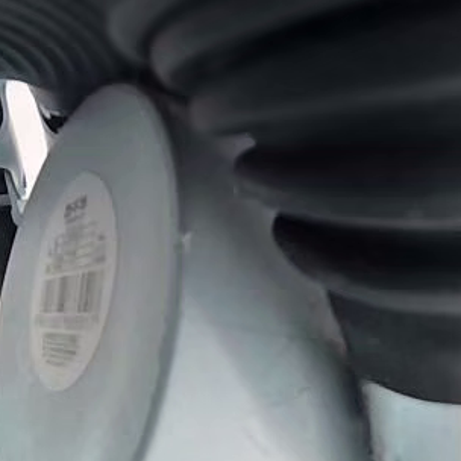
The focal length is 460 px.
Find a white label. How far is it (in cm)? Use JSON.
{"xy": [79, 246], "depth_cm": 8.6}
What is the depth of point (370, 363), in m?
0.07
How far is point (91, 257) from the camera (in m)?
0.08
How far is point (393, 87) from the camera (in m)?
0.05
